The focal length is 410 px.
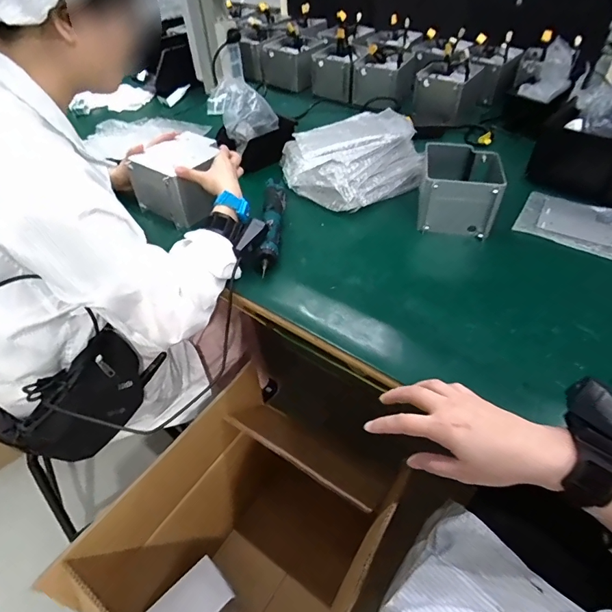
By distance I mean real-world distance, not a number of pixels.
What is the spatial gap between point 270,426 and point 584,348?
0.641 m

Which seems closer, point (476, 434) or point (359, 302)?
point (476, 434)

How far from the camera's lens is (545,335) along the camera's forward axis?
0.567m

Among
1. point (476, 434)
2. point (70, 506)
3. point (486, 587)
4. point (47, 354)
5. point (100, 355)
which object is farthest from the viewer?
point (70, 506)

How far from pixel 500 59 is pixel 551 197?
65.2 centimetres

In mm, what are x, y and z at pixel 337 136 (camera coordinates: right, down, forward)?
(65, -344, 832)

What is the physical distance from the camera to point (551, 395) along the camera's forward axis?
1.642 ft

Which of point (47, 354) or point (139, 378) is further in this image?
point (139, 378)

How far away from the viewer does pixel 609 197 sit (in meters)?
0.855

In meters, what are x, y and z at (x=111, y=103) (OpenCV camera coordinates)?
(-0.569, -0.591, 1.196)

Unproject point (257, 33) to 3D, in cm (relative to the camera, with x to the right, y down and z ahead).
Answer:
(-15.8, -88.0, 132.3)

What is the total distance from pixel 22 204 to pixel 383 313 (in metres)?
0.482

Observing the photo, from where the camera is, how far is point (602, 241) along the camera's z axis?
0.717 metres

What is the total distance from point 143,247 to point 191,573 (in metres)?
0.720

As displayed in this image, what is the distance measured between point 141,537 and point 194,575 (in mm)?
222

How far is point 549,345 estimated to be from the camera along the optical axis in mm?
556

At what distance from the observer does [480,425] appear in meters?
0.363

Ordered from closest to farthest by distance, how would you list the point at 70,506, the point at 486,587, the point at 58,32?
the point at 486,587 < the point at 58,32 < the point at 70,506

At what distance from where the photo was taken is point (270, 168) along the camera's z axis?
882 millimetres

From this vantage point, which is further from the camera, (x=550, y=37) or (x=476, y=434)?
(x=550, y=37)

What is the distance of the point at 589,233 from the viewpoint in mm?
733

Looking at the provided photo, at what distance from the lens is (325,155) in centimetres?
76.8

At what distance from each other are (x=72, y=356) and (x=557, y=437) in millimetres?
649
